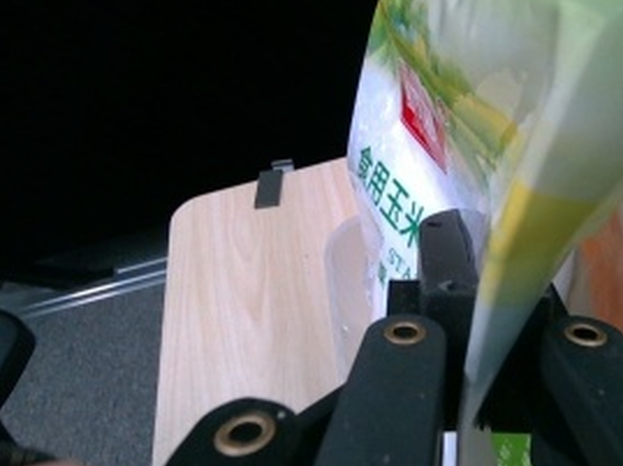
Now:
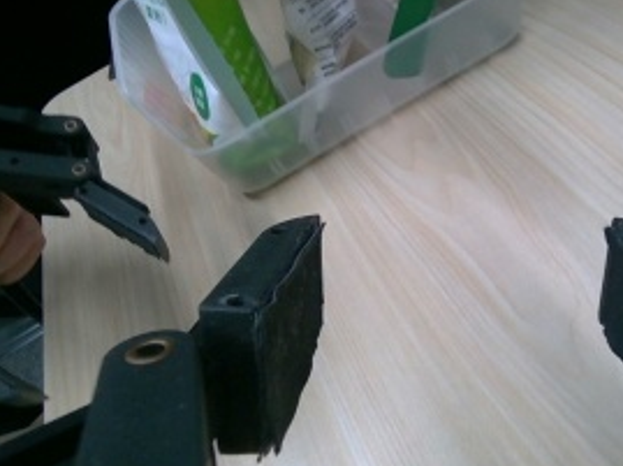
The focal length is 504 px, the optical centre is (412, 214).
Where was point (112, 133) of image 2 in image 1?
[251, 295]
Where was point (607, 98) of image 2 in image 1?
out of view
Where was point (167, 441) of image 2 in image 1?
on the gripper
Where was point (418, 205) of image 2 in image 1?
out of view
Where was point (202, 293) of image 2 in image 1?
out of view
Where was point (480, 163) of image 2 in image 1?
out of view
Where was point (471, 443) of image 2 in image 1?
out of view
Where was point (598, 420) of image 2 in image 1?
out of view
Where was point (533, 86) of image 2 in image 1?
out of view
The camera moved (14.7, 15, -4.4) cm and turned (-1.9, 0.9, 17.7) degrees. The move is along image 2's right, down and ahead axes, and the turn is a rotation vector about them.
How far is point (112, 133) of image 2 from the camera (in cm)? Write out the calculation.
In image 1: (251, 295)
Lens distortion: small
Without the rotation = (251, 295) rotated by (1.9, -0.9, -17.7) degrees = (273, 325)
Disparity in y = 325 - 133 = 192 px
Pixels from centre = 325 - 214 = 111 px
Depth = (focal length * move down - pixels from centre * move ahead) / disparity = (504 * 15 - 111 * (-4.4)) / 192 = (7560 - (-488.4)) / 192 = 8048.4 / 192 = 41.9 cm
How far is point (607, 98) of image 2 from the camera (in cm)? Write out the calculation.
In image 1: out of view, so can't triangulate
Depth: about 27.7 cm
